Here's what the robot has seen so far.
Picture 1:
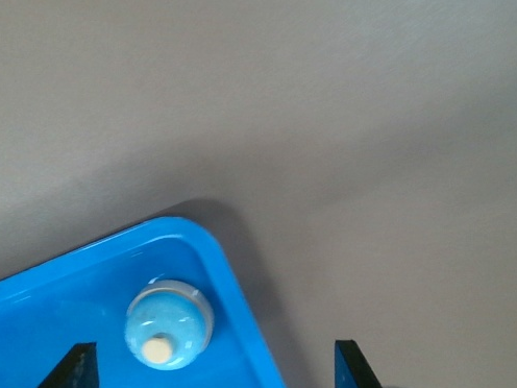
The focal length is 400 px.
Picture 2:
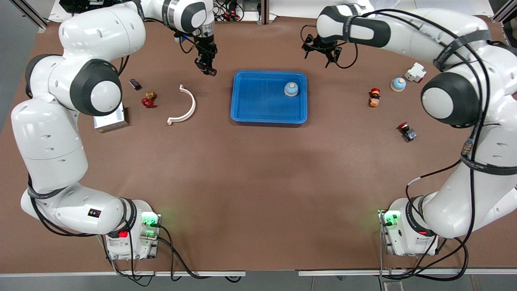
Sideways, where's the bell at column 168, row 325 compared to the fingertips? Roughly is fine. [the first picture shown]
Left: 4 cm.
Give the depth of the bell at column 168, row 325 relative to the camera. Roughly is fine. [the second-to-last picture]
28 cm.
